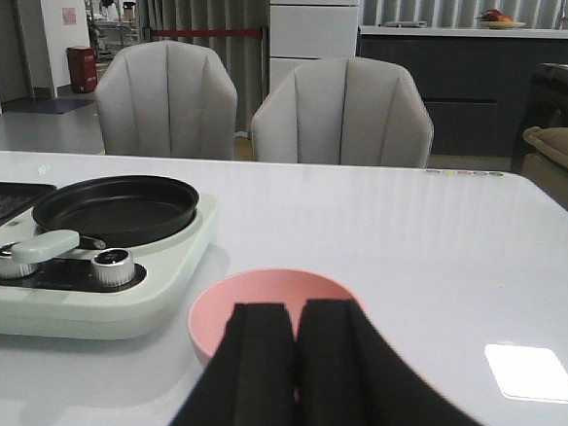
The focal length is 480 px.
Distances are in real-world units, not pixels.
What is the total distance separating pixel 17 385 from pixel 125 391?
84 millimetres

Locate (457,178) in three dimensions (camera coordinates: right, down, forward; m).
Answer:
(0.304, -0.061, 0.842)

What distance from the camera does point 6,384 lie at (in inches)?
14.48

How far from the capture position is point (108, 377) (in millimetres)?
376

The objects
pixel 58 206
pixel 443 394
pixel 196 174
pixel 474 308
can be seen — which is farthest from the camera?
pixel 196 174

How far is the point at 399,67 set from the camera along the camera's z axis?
1285mm

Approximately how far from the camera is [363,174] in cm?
85.6

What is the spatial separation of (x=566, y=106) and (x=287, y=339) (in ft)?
6.432

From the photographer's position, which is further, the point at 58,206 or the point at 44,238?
the point at 58,206

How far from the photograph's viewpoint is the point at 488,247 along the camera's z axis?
59.9 centimetres

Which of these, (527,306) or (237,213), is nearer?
(527,306)

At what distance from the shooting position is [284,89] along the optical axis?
1292mm

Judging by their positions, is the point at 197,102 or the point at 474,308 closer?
the point at 474,308

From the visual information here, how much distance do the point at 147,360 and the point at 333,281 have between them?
0.541 feet

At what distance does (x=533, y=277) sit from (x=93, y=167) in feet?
2.352

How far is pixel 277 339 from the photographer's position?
0.095m

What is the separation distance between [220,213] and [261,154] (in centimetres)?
61.7

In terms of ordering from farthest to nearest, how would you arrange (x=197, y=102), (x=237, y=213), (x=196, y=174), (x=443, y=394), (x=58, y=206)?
(x=197, y=102) → (x=196, y=174) → (x=237, y=213) → (x=58, y=206) → (x=443, y=394)

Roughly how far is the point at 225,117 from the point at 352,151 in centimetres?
55.5

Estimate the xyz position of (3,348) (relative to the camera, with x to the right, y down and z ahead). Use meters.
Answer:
(-0.234, 0.113, 0.405)

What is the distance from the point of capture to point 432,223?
2.183 feet

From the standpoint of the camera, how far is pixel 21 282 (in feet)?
1.269

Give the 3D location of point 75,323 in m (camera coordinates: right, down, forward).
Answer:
(-0.160, 0.084, 0.371)
